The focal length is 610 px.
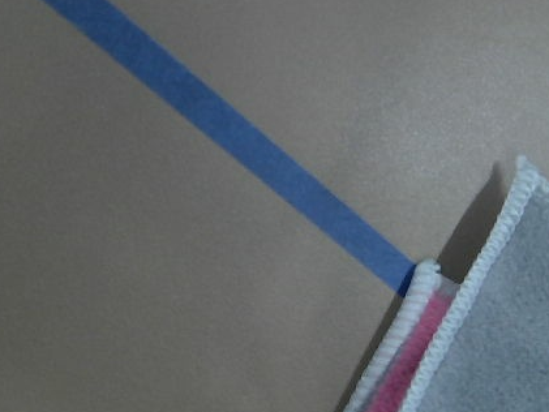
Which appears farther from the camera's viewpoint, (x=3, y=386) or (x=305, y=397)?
(x=305, y=397)

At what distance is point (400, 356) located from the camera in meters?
0.17

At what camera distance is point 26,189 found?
14.3 centimetres

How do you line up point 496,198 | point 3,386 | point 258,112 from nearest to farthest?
1. point 3,386
2. point 258,112
3. point 496,198

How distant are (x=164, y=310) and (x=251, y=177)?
0.134 feet

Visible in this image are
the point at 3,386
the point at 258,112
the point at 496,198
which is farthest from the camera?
the point at 496,198

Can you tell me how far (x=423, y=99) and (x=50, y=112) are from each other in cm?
10.2

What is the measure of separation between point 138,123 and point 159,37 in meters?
0.02

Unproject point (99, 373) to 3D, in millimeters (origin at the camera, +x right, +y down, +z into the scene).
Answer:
(-43, 41, 147)

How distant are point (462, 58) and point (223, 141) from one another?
0.259ft

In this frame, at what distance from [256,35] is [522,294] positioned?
11.0 centimetres

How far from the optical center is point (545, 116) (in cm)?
19.3

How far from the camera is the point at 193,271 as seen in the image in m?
0.15

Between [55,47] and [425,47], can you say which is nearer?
[55,47]

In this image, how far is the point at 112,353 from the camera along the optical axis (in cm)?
14.8

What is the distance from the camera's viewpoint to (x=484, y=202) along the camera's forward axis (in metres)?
0.18

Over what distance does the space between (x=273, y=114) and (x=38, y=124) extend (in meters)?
0.06

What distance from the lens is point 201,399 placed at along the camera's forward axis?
154 mm

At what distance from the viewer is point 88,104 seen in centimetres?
14.9

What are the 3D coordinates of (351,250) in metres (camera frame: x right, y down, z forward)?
(0.022, 0.013, 0.169)

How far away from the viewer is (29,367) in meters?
0.14

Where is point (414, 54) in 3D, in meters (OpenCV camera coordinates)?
(0.041, -0.044, 0.178)
